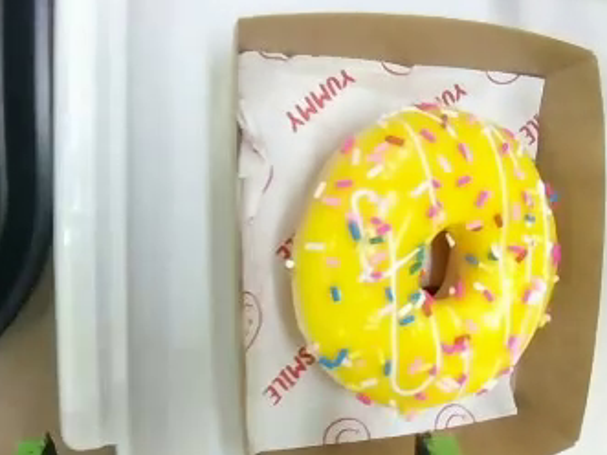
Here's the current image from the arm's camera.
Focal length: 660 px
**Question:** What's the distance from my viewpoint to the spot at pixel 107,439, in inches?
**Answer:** ~6.8 in

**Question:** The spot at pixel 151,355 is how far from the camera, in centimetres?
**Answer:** ~18.9 cm

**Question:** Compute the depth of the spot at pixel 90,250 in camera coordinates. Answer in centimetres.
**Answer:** ~16.4 cm

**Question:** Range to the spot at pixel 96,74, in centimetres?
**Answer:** ~16.3 cm

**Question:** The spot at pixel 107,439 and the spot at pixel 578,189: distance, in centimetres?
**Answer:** ~17.5 cm

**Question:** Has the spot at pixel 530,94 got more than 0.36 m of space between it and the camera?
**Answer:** No

